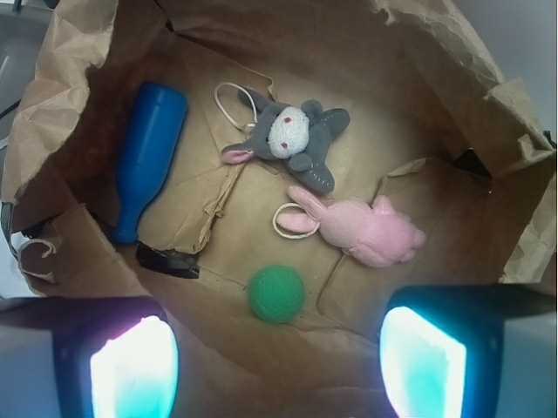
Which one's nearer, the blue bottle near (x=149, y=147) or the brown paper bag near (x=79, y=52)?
brown paper bag
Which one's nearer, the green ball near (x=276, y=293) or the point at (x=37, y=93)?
point at (x=37, y=93)
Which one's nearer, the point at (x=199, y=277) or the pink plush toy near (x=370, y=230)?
pink plush toy near (x=370, y=230)
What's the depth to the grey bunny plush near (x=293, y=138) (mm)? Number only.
174
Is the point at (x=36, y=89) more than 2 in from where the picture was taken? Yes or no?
yes
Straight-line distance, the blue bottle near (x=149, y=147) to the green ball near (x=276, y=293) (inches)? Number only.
5.2
